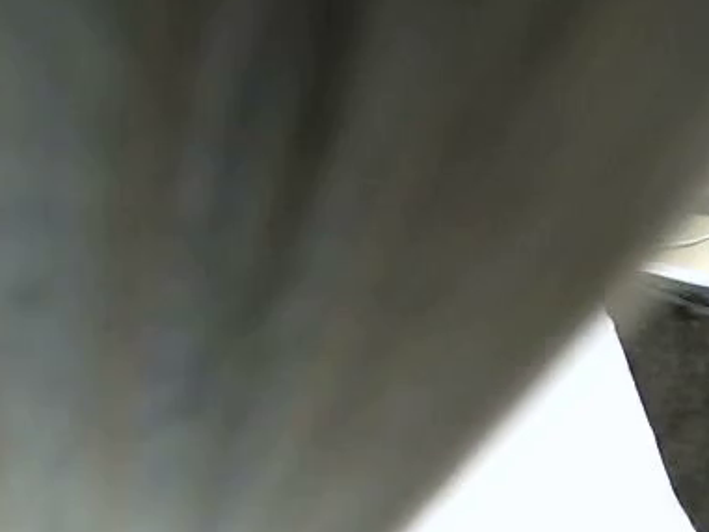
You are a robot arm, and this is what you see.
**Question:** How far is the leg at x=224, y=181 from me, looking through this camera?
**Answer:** Approximately 4.1 cm.

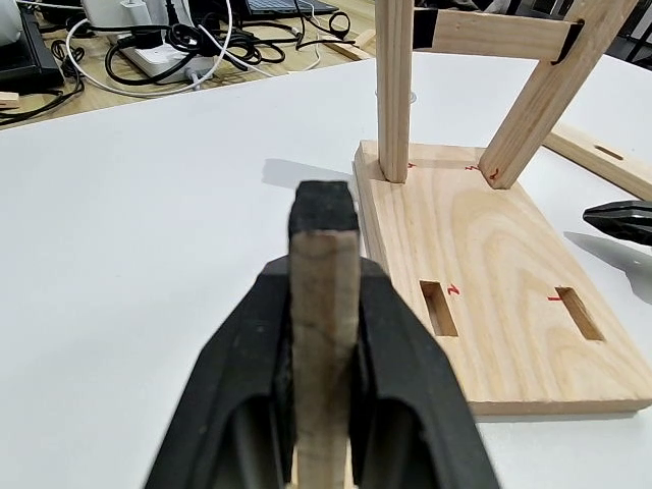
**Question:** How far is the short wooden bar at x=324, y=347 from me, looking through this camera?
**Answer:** Approximately 6.1 cm.

